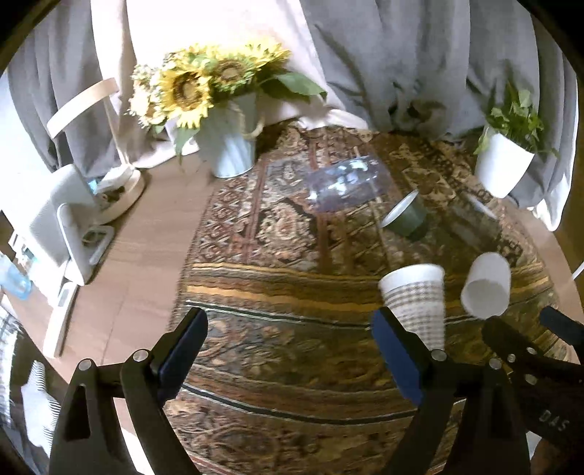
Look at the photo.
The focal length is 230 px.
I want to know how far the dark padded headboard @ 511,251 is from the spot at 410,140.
I don't see any dark padded headboard in this image.

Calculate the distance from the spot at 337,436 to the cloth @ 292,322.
5.3 in

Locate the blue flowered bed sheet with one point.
I'd need a view that shows the blue flowered bed sheet, and this one doesn't.

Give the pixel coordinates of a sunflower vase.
228,141

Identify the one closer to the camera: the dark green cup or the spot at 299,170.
the dark green cup

